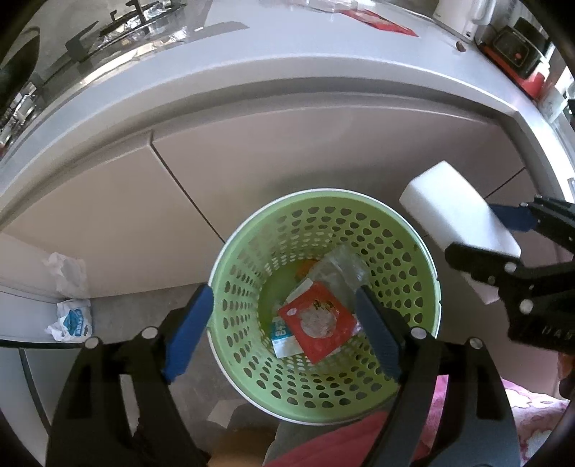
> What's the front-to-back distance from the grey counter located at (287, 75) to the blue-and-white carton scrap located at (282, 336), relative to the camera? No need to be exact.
approximately 222mm
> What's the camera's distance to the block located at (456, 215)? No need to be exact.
approximately 111mm
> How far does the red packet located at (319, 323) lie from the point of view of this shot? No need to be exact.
approximately 351mm
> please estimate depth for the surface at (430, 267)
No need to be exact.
approximately 221mm
